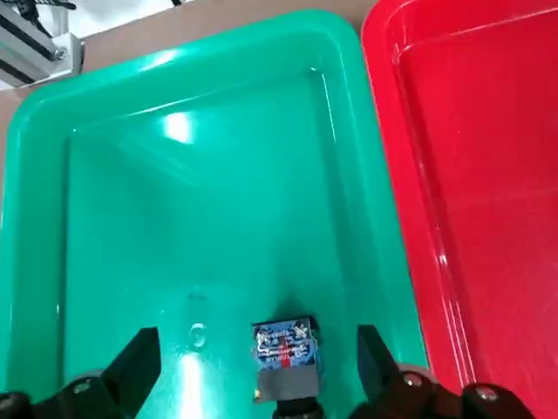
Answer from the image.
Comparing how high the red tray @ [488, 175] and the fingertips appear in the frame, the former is higher.
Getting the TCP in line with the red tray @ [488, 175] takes 13 centimetres to the right and 7 centimetres up.
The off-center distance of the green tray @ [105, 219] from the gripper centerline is 12 centimetres to the left.
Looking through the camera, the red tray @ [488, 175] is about 20 centimetres away.
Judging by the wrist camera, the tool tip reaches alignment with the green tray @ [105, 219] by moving up.
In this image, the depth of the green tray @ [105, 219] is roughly 25 centimetres.
